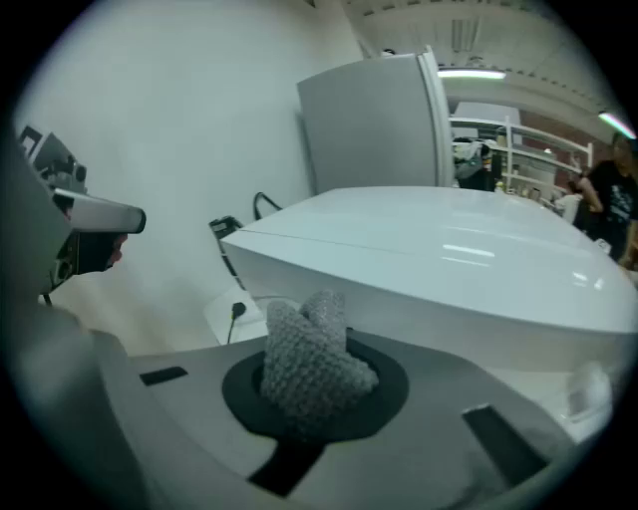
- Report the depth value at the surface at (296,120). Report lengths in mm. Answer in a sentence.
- In this image, the depth of the surface at (296,120) is roughly 599mm.
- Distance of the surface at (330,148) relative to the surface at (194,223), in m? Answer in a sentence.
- As the crow flies, the surface at (194,223) to the surface at (330,148) is 0.574m.
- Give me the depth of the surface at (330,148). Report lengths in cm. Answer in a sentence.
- Along the camera's viewing axis, the surface at (330,148) is 54.8cm out.
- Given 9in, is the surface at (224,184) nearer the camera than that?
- no
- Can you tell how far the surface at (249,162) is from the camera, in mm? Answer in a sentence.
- The distance from the camera to the surface at (249,162) is 486mm.
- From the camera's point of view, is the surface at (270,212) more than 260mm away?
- yes
